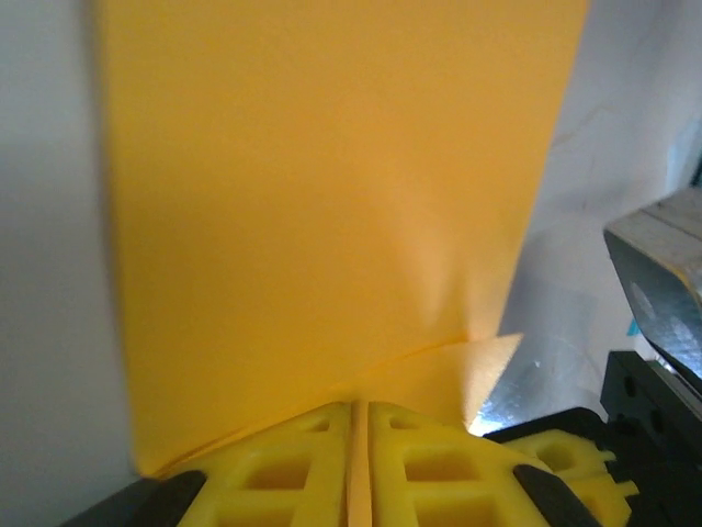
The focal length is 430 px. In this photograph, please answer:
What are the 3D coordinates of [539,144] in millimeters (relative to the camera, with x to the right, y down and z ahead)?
(51, -33, 118)

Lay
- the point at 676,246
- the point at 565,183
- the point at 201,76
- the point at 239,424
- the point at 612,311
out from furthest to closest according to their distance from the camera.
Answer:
the point at 612,311
the point at 565,183
the point at 676,246
the point at 239,424
the point at 201,76

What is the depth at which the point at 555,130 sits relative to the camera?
12.4 centimetres

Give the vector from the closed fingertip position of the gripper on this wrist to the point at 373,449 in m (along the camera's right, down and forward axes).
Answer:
(0.002, -0.004, -0.022)

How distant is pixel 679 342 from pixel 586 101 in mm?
75

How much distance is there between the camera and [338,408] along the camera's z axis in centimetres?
8.5

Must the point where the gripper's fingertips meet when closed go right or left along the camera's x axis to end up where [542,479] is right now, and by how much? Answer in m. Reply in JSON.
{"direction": "right", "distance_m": 0.025}

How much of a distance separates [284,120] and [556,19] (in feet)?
0.274

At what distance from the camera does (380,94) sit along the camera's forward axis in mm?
73

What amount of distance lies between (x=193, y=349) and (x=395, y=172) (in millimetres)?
47

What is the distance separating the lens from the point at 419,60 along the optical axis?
7.7cm

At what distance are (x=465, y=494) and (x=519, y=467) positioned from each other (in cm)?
1.1

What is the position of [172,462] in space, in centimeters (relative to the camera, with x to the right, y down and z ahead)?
(-2.8, 3.1, 6.7)

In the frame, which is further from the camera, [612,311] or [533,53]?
[612,311]

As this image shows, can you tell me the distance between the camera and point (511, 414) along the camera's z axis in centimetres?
17.5

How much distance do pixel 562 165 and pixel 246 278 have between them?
4.41 inches

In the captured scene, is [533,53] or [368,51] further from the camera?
[533,53]

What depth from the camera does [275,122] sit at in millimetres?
61

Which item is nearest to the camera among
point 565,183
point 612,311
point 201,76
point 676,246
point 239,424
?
point 201,76

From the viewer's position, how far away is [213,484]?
60 mm

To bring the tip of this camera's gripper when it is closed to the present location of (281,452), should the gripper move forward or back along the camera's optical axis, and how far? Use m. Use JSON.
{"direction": "back", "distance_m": 0.022}

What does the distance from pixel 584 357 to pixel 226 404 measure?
21.4 centimetres

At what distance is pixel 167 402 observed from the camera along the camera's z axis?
63mm

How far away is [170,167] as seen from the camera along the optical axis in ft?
0.175

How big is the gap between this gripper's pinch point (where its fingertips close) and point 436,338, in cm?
3.1

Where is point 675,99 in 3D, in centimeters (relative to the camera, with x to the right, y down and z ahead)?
(15.1, -7.7, 20.0)
